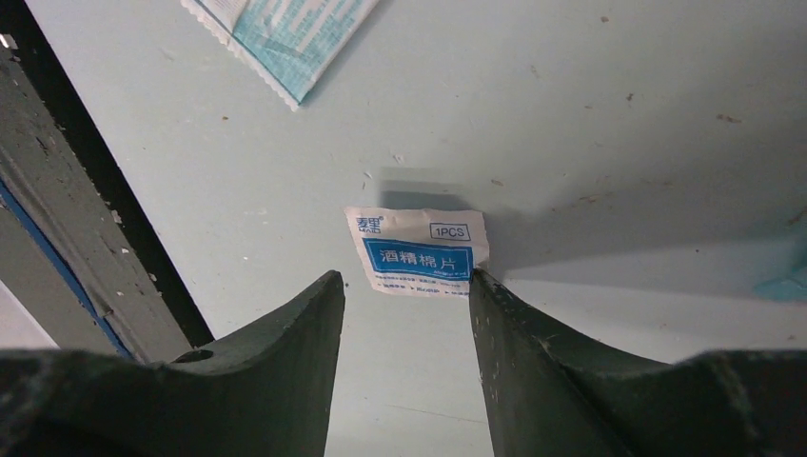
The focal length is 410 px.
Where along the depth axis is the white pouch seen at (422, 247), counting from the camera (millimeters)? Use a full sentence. From the viewpoint of this photo, the white pouch seen at (422, 247) is 149 millimeters away.
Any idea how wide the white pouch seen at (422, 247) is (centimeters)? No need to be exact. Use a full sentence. The real-world width of the white pouch seen at (422, 247) is close to 5 centimeters.
